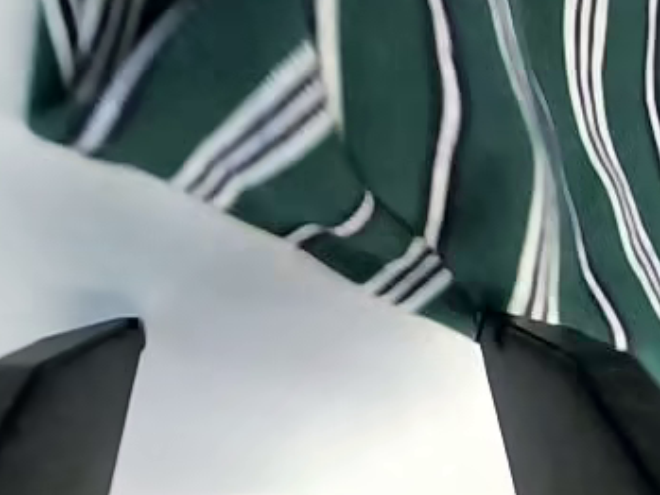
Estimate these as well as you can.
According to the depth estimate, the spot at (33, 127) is 9.3 centimeters from the camera.
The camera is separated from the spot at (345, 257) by 10.3 centimeters.
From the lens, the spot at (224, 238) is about 10.5 centimeters away.
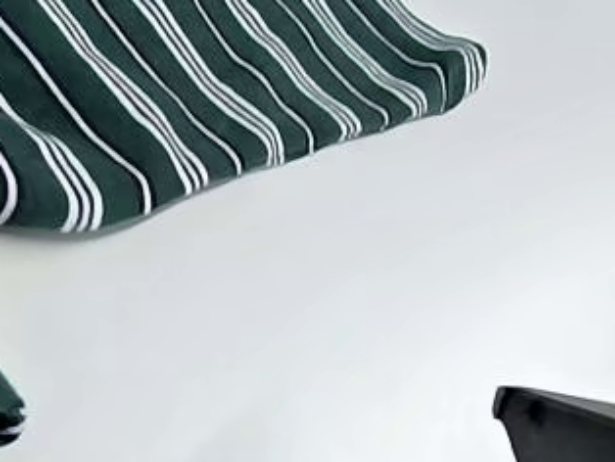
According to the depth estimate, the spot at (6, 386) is 10.7 centimeters from the camera.
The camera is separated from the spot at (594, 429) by 7.9 centimeters.
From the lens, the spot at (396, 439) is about 18.1 centimeters away.
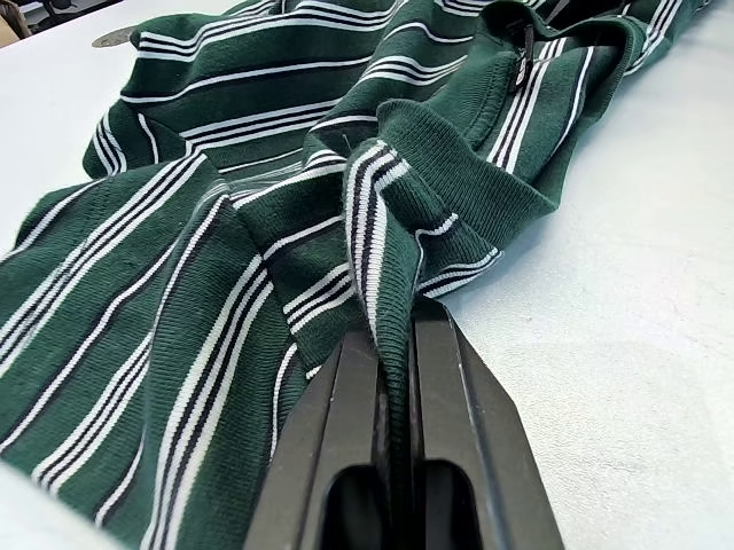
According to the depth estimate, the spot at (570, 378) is 10.0 centimeters from the camera.
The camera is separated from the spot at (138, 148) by 18.9 centimeters.
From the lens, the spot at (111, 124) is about 18.6 centimeters away.
